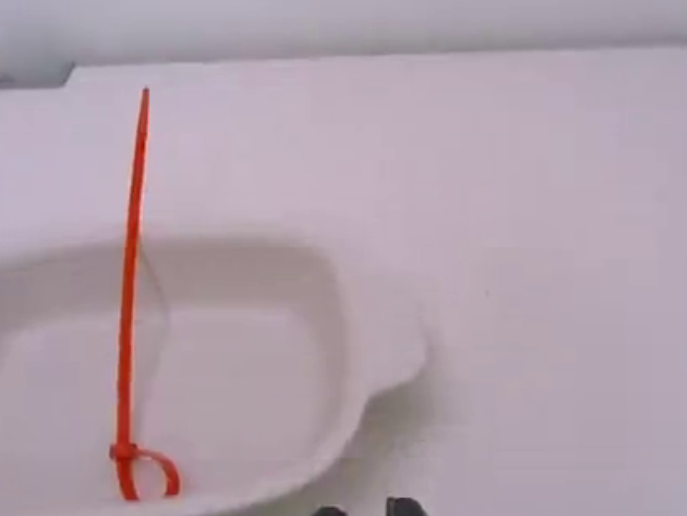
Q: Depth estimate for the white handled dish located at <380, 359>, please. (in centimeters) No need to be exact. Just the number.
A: 25
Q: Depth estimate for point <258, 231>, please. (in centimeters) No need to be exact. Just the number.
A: 31
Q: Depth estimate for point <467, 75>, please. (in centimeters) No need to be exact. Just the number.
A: 49
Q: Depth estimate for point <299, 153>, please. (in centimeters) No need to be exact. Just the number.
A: 42
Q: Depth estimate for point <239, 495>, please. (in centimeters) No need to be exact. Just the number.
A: 21
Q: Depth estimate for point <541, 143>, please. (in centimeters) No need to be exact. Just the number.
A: 42
